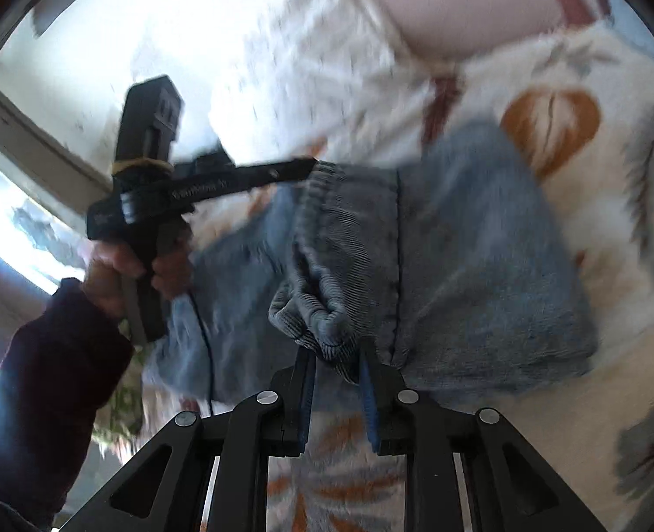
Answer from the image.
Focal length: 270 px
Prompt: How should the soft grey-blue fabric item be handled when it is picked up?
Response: Grip several layers of the fabric together, gently but firmly, so that it does not slip or come apart.

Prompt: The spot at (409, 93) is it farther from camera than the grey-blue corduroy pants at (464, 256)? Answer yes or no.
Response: yes

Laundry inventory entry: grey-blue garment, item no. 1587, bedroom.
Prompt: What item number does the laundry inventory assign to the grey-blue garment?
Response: Item no. 1587

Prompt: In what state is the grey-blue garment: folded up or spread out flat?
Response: Folded up

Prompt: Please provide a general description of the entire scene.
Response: A grey-blue garment lies folded on a pale bedspread patterned with leaves and flowers in brown and orange tones. A person in a dark sleeve holds a black hand-held tool whose arm reaches to the garment from the left. The two dark jaws of the camera's own gripper extend from the bottom edge toward the fabric.

